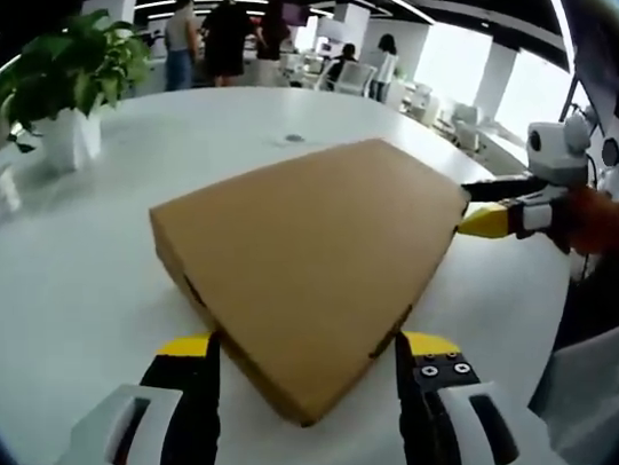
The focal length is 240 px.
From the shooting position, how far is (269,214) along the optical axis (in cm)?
14.8

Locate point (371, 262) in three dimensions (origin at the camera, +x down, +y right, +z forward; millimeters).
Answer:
(18, 36, 137)

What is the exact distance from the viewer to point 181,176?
0.320m

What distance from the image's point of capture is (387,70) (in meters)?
2.843

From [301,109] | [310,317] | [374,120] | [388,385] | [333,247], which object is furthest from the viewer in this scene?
[374,120]

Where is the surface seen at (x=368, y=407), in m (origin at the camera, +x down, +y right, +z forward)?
(0.138, 0.047, 0.151)

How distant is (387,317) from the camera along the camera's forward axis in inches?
4.43

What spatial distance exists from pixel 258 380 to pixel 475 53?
19.434ft

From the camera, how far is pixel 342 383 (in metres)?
0.087

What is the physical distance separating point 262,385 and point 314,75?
173.20 inches

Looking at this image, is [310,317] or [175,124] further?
[175,124]

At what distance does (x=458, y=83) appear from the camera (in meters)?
3.677

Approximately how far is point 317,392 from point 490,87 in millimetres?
5567

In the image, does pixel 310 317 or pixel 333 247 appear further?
pixel 333 247

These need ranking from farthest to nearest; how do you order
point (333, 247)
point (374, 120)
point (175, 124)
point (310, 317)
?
point (374, 120)
point (175, 124)
point (333, 247)
point (310, 317)

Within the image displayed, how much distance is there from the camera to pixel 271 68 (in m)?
2.355

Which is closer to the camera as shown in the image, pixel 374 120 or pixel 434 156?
pixel 434 156

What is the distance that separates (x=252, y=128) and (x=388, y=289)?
0.478 metres

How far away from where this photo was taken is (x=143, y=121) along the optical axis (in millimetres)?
467

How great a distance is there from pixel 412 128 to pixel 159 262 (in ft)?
2.955

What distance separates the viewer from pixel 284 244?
13.4 cm

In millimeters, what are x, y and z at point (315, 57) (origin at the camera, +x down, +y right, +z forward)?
(-2939, 95, 3323)

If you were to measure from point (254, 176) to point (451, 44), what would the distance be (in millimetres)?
6062
